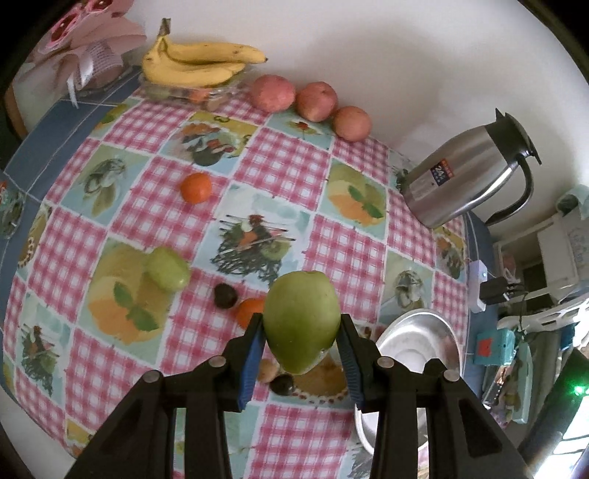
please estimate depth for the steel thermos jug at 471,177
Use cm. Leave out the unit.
25.9
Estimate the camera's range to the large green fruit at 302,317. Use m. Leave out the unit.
0.091
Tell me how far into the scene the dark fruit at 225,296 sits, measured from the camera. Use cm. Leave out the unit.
21.4
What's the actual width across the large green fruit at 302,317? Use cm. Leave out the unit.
3.6
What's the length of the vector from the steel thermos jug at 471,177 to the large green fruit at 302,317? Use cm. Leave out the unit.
35.1
